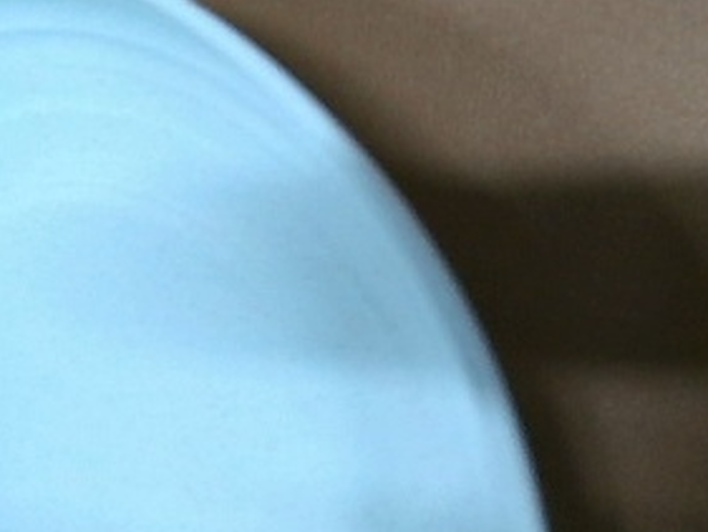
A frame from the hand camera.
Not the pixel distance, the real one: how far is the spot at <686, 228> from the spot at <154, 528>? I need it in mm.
115
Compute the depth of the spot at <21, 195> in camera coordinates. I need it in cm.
19.4
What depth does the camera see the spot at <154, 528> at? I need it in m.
0.191
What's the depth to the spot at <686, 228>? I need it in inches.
5.5
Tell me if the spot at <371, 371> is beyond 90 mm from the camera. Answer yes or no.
yes
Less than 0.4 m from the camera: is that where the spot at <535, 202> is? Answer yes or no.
yes
